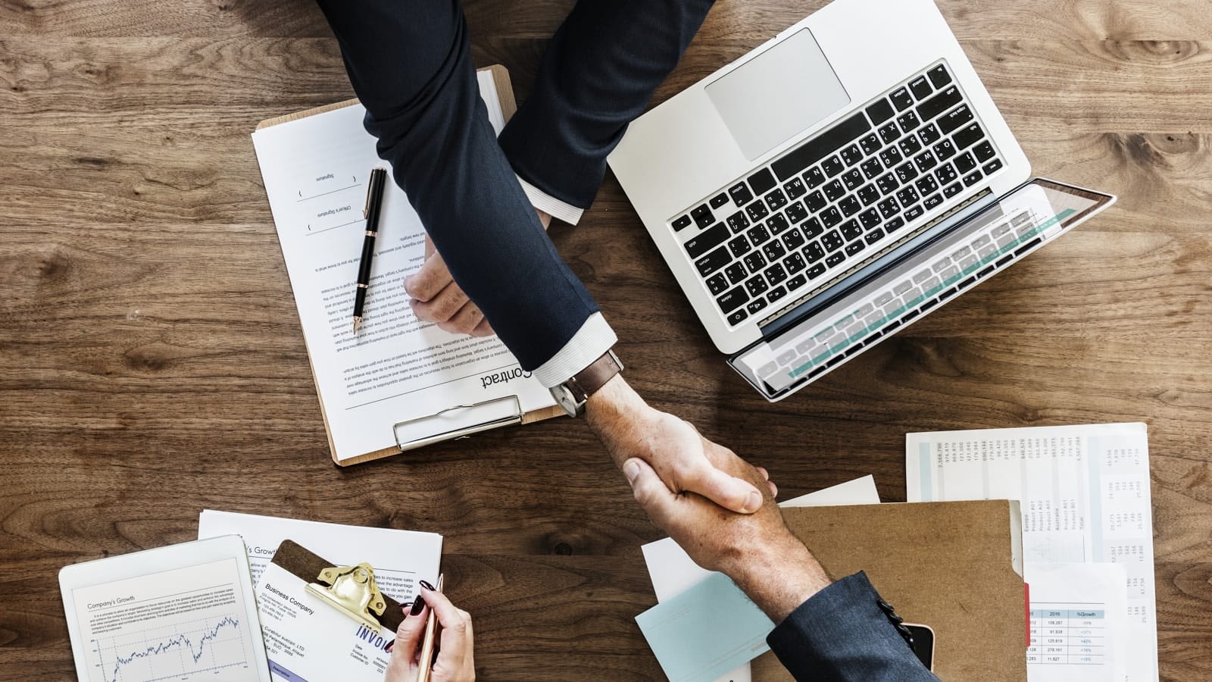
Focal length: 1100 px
real length of the clipboard at (450, 414)? A rough figure will do.
Answer:
approximately 0.33 m
Say the depth of the dark navy suit sleeve at (845, 639). A rough figure will do.
Answer:
approximately 0.83 m
To pick up the brown manila folder, how wide is it across? A rough figure will do.
Answer:
approximately 0.22 m
